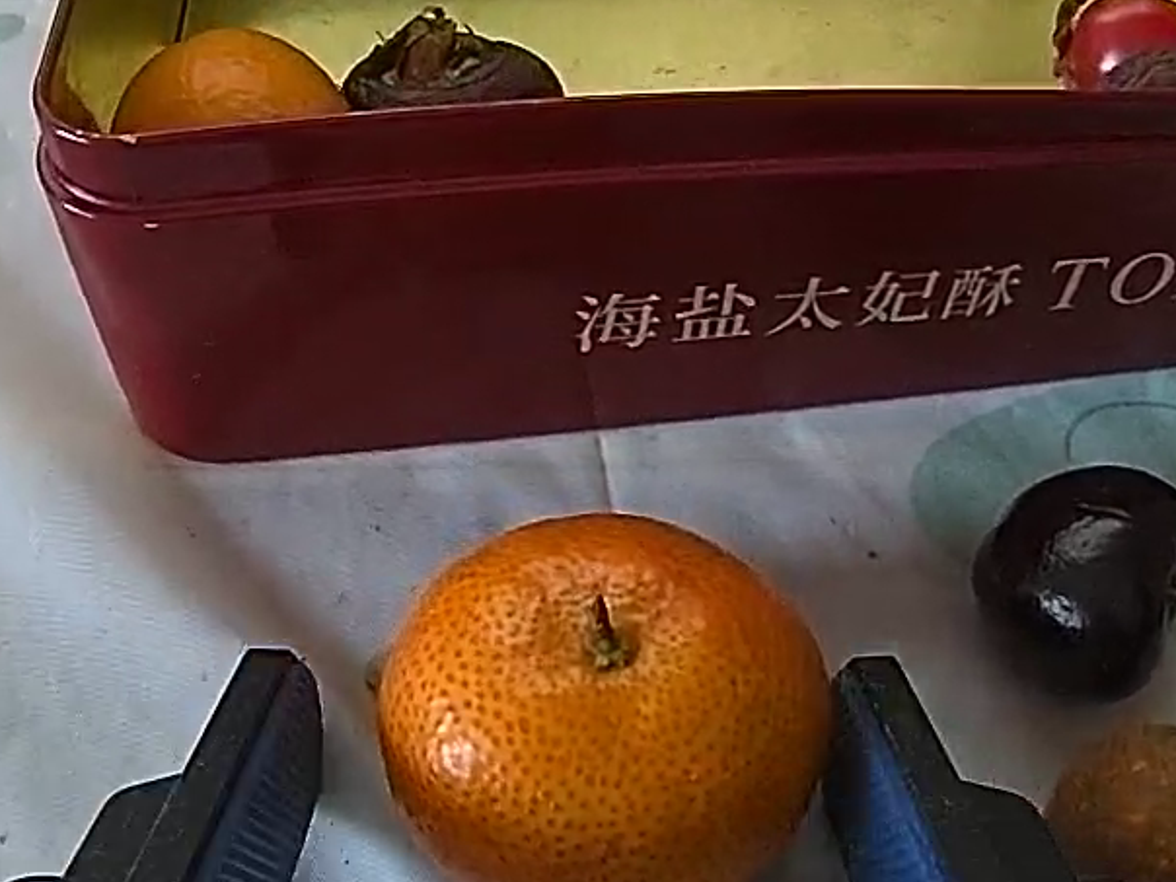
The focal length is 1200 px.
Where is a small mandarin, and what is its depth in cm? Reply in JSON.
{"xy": [596, 698], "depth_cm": 9.7}
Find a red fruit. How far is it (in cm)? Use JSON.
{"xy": [1104, 20], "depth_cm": 18.1}
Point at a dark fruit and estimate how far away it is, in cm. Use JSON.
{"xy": [1083, 575], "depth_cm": 11.9}
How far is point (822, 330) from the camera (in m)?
0.145
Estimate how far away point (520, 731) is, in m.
0.097
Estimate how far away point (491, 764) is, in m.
0.097
